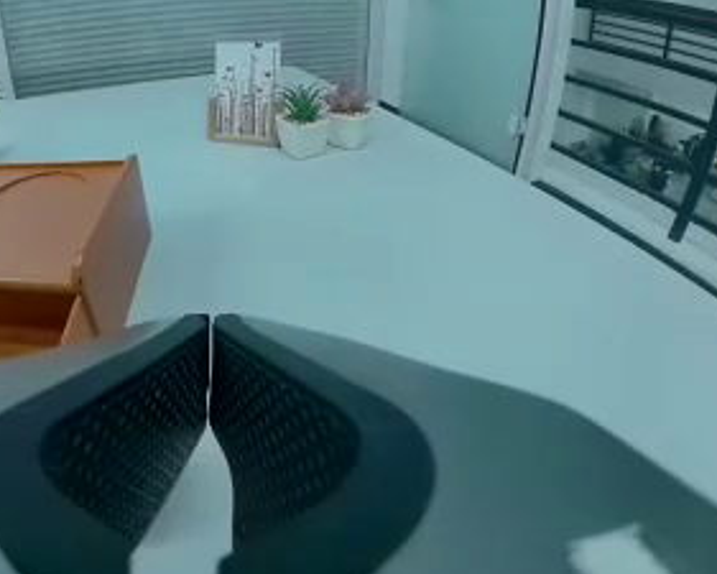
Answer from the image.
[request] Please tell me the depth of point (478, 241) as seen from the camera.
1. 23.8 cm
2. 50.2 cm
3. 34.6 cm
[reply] 3. 34.6 cm
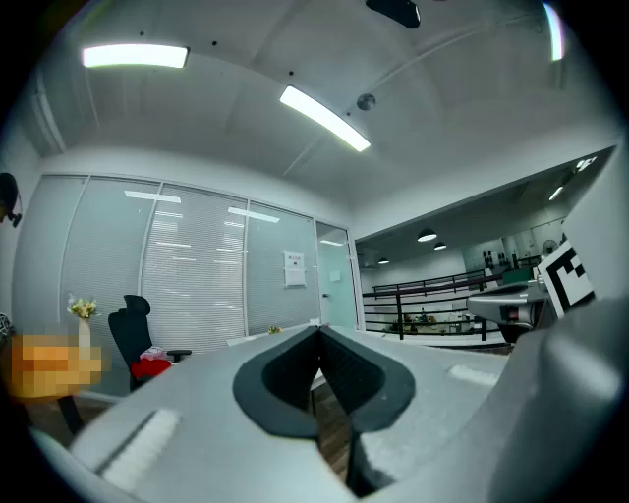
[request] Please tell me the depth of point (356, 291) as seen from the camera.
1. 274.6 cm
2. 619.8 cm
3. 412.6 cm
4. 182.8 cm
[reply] 1. 274.6 cm
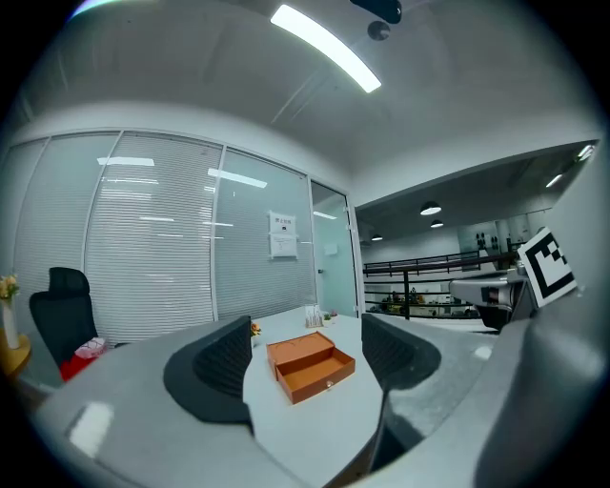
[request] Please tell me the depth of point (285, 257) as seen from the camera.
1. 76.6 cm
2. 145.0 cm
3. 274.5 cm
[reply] 2. 145.0 cm
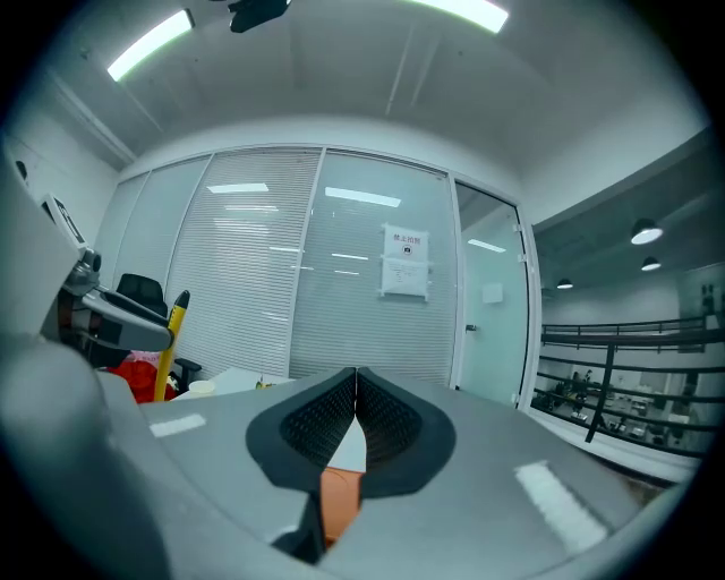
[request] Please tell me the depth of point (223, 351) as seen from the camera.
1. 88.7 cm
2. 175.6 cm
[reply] 1. 88.7 cm
